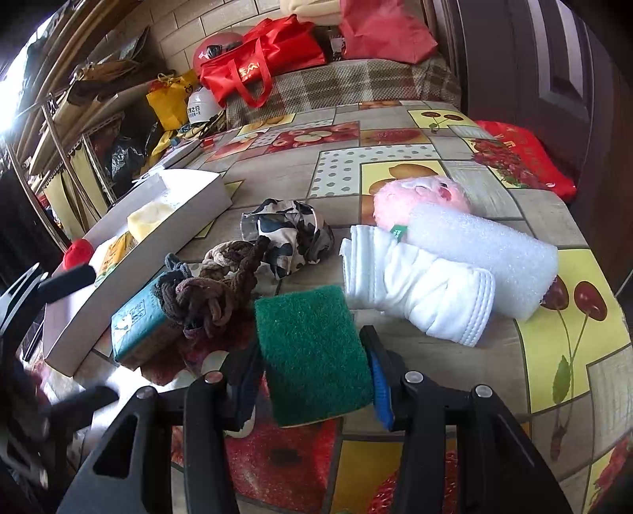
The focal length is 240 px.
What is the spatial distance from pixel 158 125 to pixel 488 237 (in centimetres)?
120.4

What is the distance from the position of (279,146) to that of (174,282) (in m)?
0.327

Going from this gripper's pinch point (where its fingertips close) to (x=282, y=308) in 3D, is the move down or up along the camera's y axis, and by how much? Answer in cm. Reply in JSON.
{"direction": "up", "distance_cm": 1.9}

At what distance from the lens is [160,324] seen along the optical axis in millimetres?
136

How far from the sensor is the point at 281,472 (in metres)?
0.088

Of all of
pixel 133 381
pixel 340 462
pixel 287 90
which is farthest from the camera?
pixel 287 90

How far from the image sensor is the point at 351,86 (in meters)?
0.543

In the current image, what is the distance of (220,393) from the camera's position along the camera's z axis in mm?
70

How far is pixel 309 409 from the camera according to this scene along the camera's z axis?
0.082 meters

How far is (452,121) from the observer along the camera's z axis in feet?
1.082

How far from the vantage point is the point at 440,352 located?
0.113 m

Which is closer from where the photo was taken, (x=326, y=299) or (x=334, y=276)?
(x=326, y=299)

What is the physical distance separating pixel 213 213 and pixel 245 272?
0.144 meters

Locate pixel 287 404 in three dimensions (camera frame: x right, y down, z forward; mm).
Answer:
(-10, 52, 83)

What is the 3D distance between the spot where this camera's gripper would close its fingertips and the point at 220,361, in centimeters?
6.4

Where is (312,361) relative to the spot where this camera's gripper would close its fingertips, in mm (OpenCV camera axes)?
(-2, 0, -38)

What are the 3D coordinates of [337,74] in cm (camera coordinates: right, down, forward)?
(6.8, -54.5, 52.6)

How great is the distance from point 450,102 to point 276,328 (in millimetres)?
733

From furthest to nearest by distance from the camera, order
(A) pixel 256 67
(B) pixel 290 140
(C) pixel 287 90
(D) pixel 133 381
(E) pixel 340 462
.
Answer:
(C) pixel 287 90 > (A) pixel 256 67 > (B) pixel 290 140 > (D) pixel 133 381 > (E) pixel 340 462

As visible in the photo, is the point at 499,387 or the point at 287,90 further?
the point at 287,90

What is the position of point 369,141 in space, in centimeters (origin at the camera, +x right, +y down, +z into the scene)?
(8.1, -18.4, 31.5)

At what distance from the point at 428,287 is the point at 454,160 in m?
0.225

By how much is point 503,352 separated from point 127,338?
24.2 cm

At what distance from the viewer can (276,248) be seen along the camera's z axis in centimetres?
15.7

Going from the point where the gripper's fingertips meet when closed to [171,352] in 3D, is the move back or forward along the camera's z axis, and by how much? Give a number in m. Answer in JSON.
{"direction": "forward", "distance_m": 0.021}

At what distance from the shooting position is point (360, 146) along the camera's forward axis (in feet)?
1.006

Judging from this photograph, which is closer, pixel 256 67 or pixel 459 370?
pixel 459 370
